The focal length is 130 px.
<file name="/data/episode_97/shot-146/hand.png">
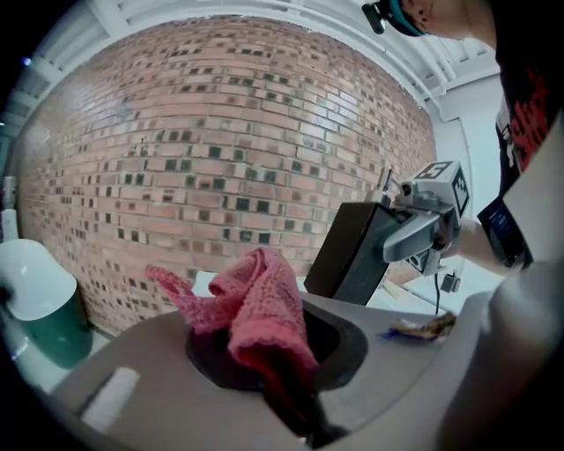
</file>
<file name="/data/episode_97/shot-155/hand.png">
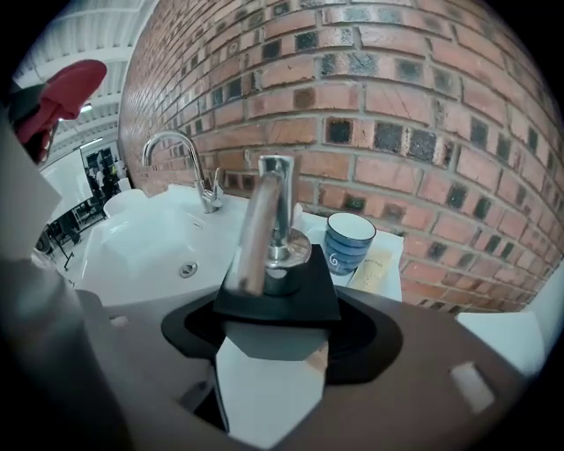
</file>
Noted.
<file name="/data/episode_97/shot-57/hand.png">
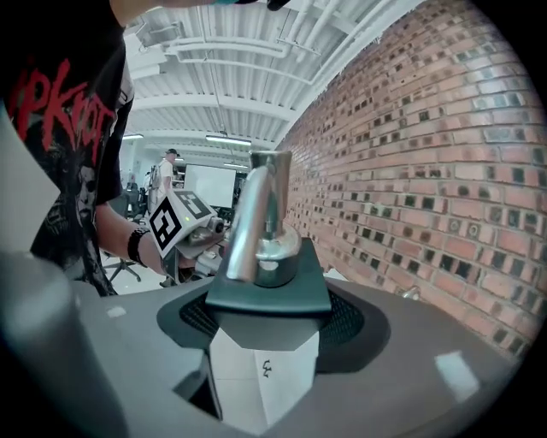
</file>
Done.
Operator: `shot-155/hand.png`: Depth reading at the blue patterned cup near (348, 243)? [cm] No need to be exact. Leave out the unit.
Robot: 17
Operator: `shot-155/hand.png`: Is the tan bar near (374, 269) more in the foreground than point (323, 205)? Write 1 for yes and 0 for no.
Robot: 1
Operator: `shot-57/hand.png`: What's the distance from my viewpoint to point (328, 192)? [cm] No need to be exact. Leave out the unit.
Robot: 95
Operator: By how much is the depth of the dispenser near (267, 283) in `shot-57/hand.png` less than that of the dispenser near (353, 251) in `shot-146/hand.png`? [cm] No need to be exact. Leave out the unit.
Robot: 4
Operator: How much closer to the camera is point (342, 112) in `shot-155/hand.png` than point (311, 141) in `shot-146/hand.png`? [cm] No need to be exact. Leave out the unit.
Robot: 34
